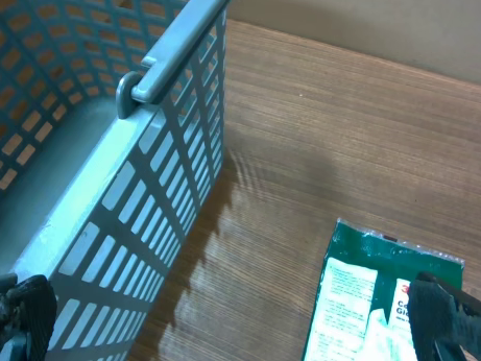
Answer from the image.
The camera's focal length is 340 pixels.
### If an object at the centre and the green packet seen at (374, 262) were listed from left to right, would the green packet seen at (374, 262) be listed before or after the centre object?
after

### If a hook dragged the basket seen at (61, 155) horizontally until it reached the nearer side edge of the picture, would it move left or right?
left

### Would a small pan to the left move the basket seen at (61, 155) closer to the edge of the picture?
no

